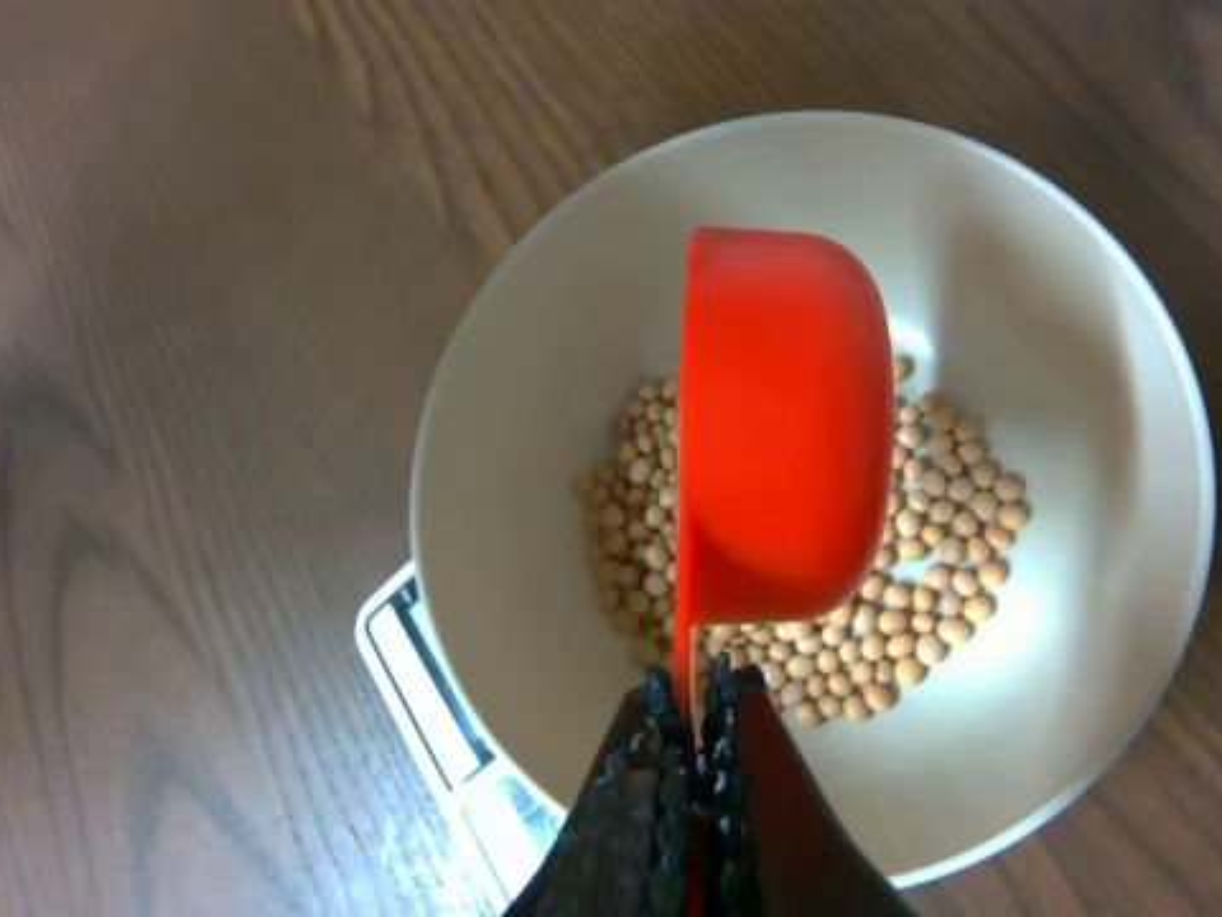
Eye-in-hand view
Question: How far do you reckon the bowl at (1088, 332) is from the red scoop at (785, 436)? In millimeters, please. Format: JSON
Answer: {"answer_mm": 109}

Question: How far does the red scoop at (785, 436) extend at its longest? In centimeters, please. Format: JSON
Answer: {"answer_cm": 5}

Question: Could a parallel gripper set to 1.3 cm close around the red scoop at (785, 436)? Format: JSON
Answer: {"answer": false}

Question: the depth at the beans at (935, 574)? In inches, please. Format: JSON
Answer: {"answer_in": 8}

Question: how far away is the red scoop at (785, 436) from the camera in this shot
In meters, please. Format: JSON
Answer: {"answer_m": 0.10}

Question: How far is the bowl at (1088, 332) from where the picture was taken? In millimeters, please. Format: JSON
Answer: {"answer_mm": 176}

